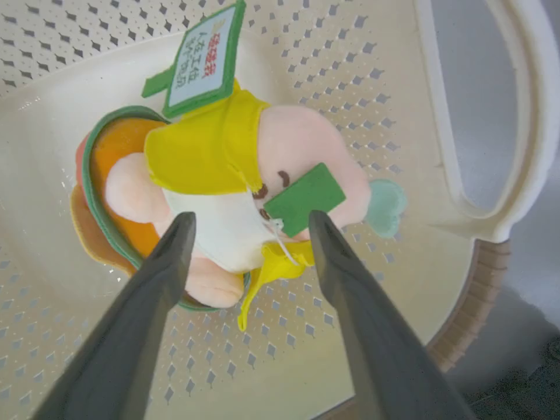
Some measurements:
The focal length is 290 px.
Is it the plush toy @ [213, 151] or the point at [300, 290] that's farther from the camera? Tell me briefly.

Farther: the point at [300, 290]

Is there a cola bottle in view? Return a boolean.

false

